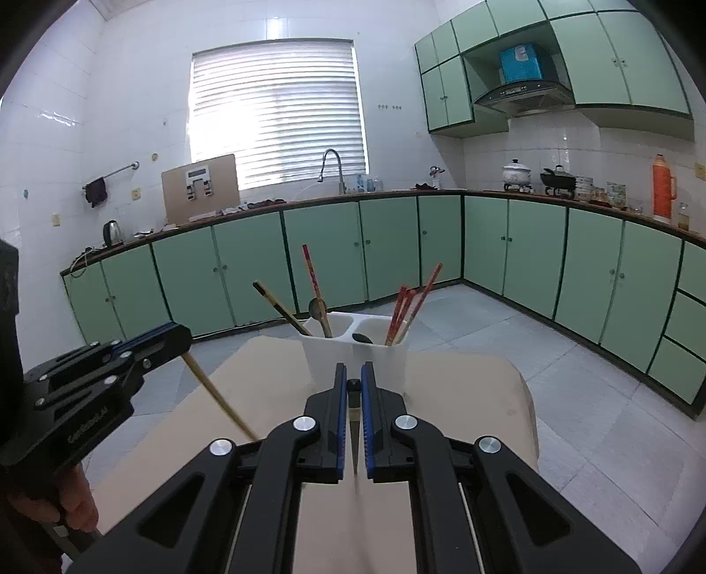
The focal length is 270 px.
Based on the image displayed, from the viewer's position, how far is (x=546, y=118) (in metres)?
1.329

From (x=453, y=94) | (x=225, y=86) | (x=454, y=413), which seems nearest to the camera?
(x=454, y=413)

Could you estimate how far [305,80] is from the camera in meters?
1.682

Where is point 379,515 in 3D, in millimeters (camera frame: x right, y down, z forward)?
(29, 228, 221)

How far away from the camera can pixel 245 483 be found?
0.061 m

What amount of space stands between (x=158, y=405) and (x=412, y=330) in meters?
1.480

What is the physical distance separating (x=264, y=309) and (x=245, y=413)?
1.382m

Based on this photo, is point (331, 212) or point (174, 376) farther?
point (331, 212)

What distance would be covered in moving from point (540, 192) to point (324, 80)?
6.598 ft

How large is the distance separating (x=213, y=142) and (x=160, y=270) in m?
1.080

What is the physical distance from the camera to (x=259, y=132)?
1.746 metres

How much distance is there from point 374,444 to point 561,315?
1719 millimetres

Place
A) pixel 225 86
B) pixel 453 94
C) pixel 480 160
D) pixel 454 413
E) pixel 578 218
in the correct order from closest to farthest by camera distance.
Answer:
pixel 454 413 < pixel 578 218 < pixel 225 86 < pixel 453 94 < pixel 480 160

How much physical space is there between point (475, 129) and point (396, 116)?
2.387 feet

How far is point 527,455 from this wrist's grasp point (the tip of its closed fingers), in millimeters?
297

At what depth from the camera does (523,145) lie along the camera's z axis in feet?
5.406

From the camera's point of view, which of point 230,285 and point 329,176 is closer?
point 230,285

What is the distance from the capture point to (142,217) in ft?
5.276

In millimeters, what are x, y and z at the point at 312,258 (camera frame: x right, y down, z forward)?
(-255, -267, 1677)

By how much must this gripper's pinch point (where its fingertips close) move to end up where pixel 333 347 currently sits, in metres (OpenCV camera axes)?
(-0.026, 0.025, 0.226)

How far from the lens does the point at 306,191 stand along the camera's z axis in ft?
6.613

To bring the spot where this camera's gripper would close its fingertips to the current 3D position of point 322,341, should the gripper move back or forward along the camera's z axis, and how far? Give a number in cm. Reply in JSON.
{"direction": "forward", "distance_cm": 22.6}

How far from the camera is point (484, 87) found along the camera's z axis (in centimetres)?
151.1

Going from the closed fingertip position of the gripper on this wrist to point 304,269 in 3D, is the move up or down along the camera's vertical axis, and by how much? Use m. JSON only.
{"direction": "up", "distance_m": 0.236}

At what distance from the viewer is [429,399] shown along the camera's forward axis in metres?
0.385

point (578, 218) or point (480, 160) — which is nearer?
point (578, 218)

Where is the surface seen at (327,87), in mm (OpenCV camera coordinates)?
(-213, -1796, 1764)
